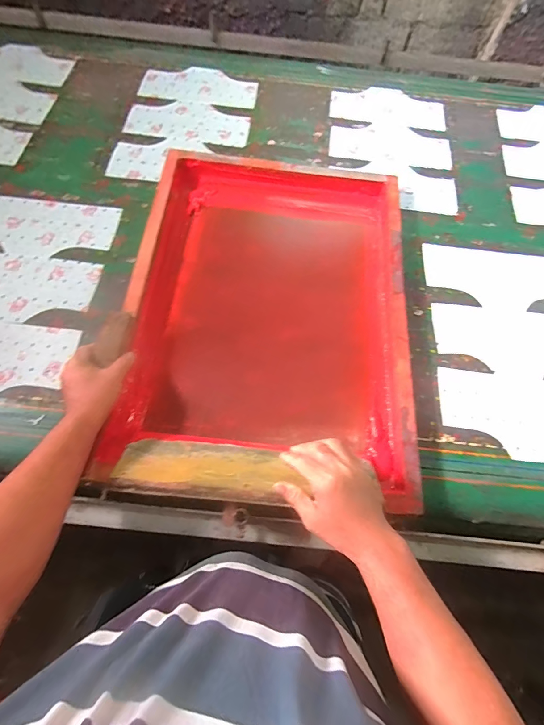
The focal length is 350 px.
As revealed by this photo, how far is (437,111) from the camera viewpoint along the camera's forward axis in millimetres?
980

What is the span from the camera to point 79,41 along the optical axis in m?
1.132

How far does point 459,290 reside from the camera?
0.735 m

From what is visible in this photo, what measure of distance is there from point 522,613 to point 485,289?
1327 millimetres

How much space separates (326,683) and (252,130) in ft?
3.550

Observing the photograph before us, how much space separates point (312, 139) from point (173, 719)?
3.546ft

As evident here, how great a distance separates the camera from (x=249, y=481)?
0.498 metres

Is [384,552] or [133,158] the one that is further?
[133,158]

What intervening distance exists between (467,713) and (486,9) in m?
2.056

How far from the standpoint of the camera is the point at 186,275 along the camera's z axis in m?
0.723

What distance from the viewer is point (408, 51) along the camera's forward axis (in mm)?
1467

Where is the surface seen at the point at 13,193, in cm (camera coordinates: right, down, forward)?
(-58.8, -38.4, 78.8)

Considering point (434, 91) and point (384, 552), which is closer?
point (384, 552)

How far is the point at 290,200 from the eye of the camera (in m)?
0.827

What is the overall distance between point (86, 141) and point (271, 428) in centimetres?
84.1

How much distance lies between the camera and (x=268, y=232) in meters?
0.797

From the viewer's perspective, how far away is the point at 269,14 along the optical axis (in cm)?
139.5

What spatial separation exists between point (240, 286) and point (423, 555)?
0.586m

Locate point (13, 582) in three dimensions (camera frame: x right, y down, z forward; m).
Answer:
(-0.254, 0.216, 0.340)

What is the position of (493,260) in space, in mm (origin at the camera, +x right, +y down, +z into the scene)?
(495, -228, 775)

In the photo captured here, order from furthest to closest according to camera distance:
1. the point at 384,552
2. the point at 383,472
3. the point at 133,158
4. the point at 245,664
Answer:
the point at 133,158 → the point at 383,472 → the point at 384,552 → the point at 245,664

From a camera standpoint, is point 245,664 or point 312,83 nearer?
point 245,664

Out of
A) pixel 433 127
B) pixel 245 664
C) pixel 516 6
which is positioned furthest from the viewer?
pixel 516 6
